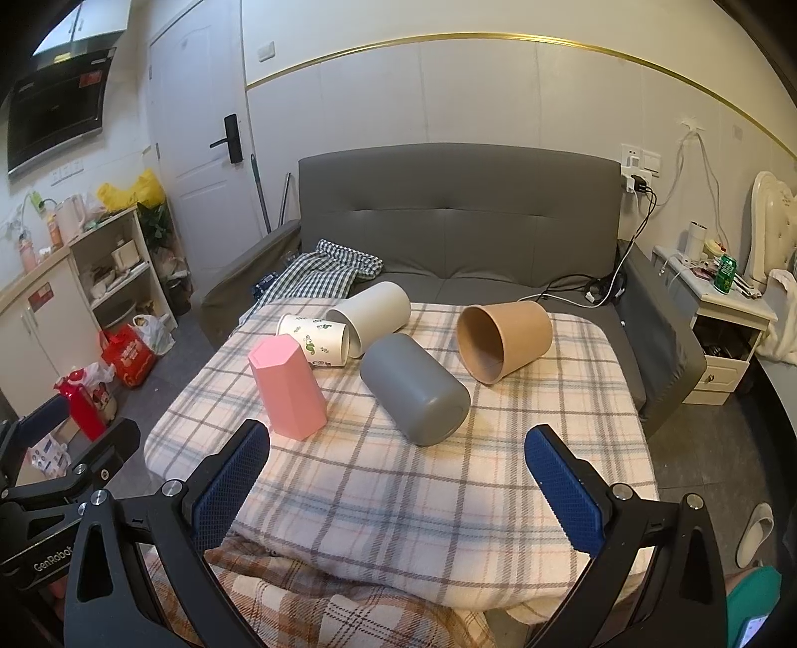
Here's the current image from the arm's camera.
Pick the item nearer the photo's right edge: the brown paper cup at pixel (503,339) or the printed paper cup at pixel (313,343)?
The brown paper cup
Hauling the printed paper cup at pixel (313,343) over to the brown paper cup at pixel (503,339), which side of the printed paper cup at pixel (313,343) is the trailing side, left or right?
Left
